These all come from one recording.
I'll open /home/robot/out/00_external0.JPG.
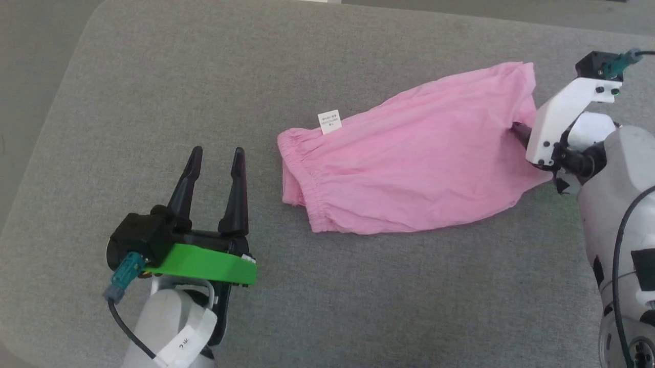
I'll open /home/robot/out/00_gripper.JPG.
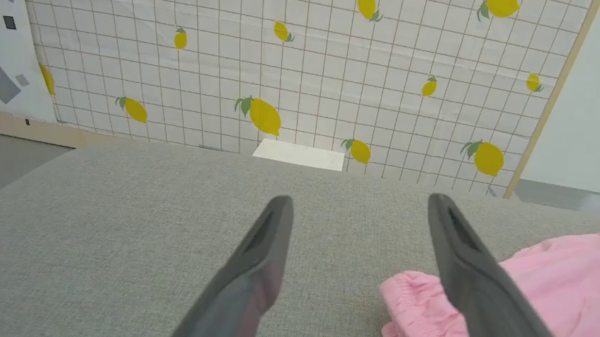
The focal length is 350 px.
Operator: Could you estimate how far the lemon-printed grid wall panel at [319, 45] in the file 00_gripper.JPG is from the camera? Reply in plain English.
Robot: The distance between the lens and the lemon-printed grid wall panel at [319, 45] in the file 00_gripper.JPG is 79.6 centimetres.
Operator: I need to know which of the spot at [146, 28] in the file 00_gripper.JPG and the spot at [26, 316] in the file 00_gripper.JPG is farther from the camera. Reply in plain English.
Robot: As for the spot at [146, 28] in the file 00_gripper.JPG and the spot at [26, 316] in the file 00_gripper.JPG, the farther away is the spot at [146, 28] in the file 00_gripper.JPG.
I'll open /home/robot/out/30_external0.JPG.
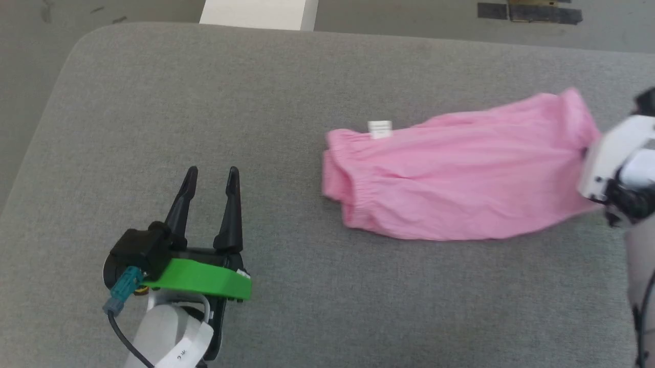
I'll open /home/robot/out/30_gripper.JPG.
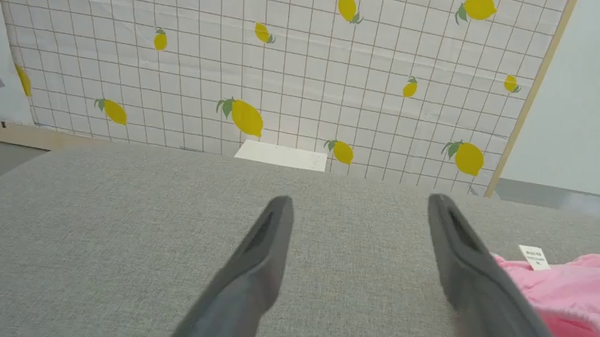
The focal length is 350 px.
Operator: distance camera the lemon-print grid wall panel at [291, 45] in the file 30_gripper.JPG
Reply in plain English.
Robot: The estimated depth of the lemon-print grid wall panel at [291, 45] in the file 30_gripper.JPG from the camera is 80.7 centimetres.
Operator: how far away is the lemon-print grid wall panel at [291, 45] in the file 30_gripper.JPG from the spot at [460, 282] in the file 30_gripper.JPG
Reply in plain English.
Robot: The distance from the spot at [460, 282] in the file 30_gripper.JPG to the lemon-print grid wall panel at [291, 45] in the file 30_gripper.JPG is 79.6 centimetres.
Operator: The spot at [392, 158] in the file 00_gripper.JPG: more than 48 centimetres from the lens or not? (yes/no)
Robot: yes
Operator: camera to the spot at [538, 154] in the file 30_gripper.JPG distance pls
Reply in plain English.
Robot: The spot at [538, 154] in the file 30_gripper.JPG sits 99.9 centimetres from the camera.
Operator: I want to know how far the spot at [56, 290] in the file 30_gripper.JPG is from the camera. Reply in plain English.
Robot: The distance between the camera and the spot at [56, 290] in the file 30_gripper.JPG comes out to 23.1 centimetres.
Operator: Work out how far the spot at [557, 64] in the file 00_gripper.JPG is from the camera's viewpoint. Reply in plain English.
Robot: The distance between the lens and the spot at [557, 64] in the file 00_gripper.JPG is 71.0 centimetres.
